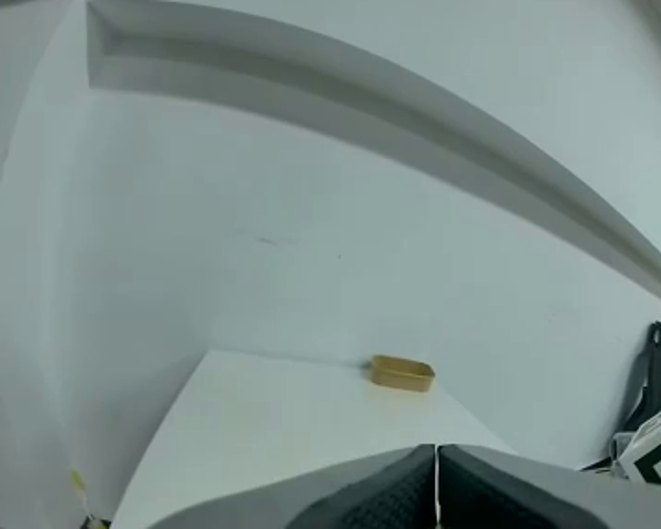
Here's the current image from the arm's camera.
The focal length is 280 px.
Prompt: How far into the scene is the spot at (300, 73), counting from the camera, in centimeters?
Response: The spot at (300, 73) sits about 68.9 cm away.

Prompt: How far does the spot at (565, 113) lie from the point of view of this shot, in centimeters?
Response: The spot at (565, 113) sits about 62.2 cm away.

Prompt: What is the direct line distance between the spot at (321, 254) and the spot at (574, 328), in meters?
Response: Roughly 1.073 m in a straight line.

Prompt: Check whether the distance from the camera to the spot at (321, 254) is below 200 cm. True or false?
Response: true

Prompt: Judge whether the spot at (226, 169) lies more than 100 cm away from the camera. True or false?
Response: false

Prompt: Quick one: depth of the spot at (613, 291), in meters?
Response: 0.872 m.

